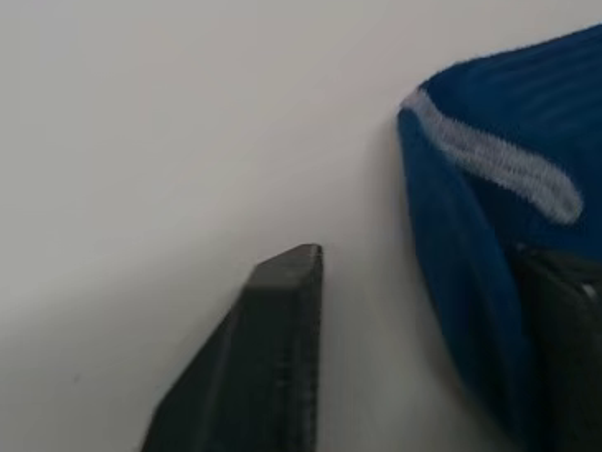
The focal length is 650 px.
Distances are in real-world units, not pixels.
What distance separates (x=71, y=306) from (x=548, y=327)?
0.068m

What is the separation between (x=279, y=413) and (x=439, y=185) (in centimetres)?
4.6

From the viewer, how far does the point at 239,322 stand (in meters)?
0.074

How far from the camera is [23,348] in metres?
0.097

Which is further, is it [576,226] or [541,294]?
[576,226]

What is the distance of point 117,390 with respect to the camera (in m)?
0.095

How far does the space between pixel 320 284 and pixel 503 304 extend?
0.093ft

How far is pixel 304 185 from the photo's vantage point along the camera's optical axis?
11.2 cm

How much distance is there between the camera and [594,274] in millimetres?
74

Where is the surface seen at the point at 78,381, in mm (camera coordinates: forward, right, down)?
(95, -31, 22)

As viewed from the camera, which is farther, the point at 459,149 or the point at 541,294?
the point at 459,149

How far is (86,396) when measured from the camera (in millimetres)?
94

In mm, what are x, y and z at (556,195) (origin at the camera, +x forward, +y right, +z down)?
(102, 42, -5)

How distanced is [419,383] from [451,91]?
49mm

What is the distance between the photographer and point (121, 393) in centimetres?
9.5

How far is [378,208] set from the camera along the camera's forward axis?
11.1 centimetres

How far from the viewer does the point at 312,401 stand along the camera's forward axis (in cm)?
7.2

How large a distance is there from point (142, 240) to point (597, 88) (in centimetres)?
8.4

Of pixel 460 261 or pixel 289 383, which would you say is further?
pixel 460 261

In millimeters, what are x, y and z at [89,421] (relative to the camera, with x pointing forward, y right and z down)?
(93, -29, 27)
